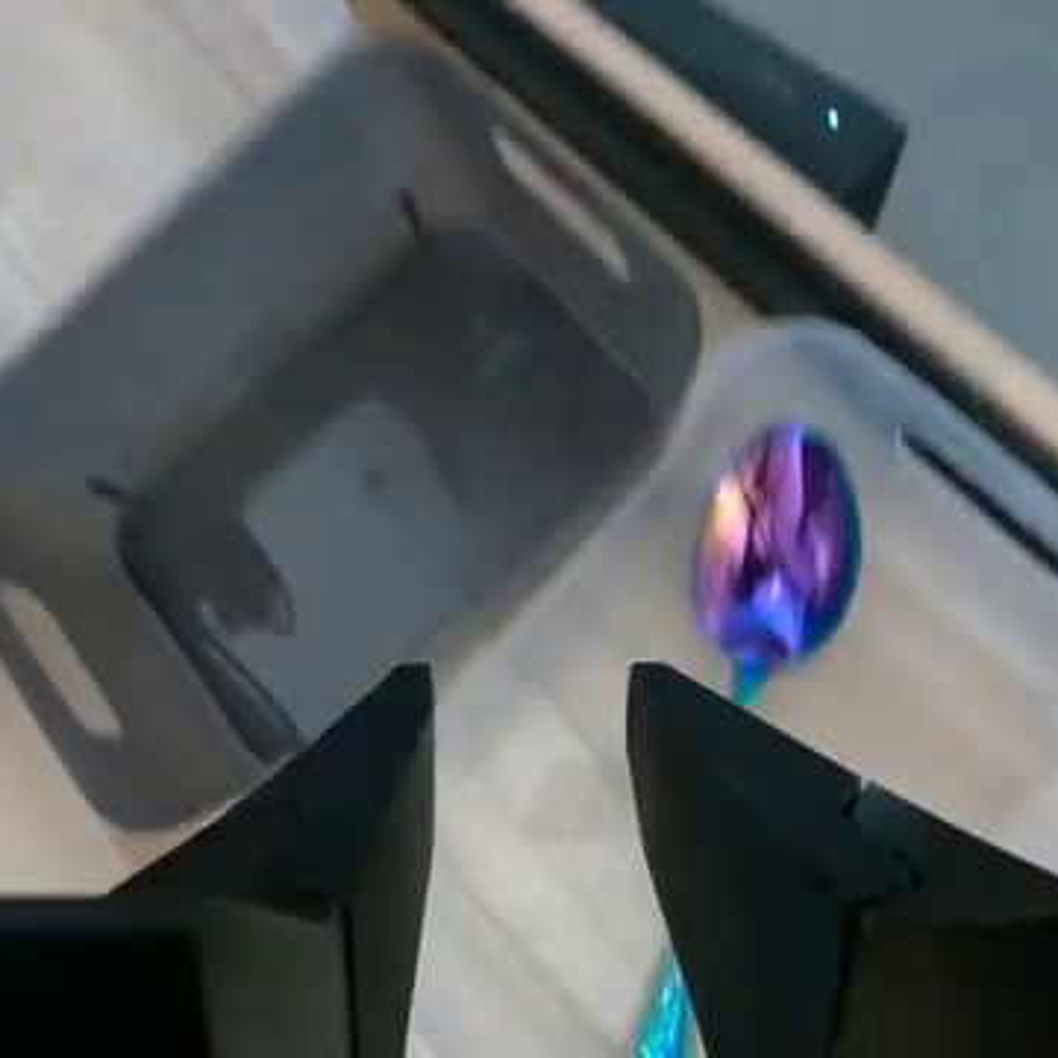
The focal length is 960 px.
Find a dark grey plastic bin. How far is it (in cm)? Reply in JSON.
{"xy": [315, 504], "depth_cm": 32.7}
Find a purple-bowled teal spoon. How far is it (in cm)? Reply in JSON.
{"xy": [780, 553], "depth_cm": 25.1}
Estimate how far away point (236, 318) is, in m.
0.313
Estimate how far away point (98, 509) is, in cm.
33.5
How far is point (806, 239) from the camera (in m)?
0.282
